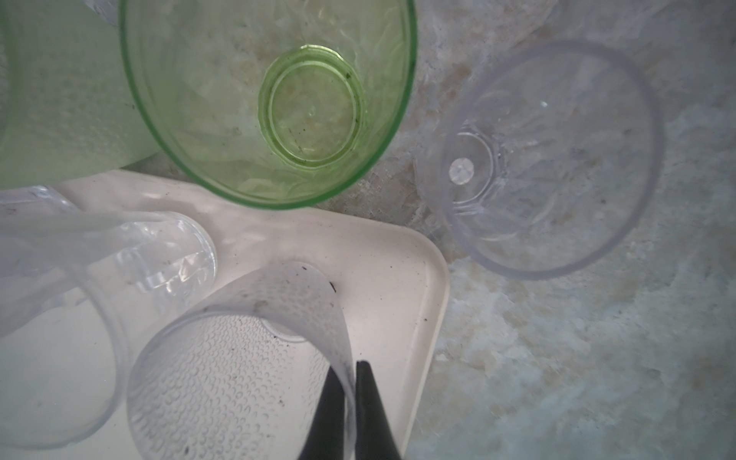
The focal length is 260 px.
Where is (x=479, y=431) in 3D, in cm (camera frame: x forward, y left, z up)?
(18.2, -9.3, -13.4)

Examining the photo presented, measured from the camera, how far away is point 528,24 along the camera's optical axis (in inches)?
5.11

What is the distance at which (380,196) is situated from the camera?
0.149 metres

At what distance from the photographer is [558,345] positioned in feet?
0.549

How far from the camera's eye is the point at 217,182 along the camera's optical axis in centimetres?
7.3

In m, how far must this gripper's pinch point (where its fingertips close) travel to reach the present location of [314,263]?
0.071

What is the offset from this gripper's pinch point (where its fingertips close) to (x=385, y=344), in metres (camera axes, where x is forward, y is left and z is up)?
(0.071, -0.025, -0.019)

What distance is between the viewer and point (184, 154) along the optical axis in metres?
0.072

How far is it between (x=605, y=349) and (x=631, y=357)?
0.059 ft

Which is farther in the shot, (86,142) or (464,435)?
(464,435)

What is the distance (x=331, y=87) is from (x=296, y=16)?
3.5 cm

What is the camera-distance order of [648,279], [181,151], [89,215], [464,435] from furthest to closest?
[464,435] → [648,279] → [89,215] → [181,151]

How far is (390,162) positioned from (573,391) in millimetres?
191

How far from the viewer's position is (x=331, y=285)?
0.153 meters

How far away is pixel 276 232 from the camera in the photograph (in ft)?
0.495

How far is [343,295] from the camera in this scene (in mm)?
159

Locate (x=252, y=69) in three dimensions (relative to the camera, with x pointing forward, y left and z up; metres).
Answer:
(0.135, 0.050, 0.078)

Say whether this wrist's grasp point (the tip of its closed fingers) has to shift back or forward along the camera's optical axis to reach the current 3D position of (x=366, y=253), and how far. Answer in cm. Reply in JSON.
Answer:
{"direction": "forward", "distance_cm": 5.8}

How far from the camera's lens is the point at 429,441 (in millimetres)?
185

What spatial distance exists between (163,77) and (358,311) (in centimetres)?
13.7

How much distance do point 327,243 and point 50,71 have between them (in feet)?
0.384

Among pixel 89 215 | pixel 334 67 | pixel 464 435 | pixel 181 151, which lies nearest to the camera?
pixel 181 151

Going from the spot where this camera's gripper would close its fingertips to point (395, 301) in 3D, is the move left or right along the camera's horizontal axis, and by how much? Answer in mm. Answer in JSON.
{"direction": "right", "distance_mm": 29}

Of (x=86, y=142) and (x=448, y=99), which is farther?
(x=448, y=99)

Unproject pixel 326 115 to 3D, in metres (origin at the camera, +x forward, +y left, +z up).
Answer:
(0.139, 0.012, 0.057)

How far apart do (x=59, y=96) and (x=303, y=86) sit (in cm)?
9.2

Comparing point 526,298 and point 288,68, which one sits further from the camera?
point 526,298
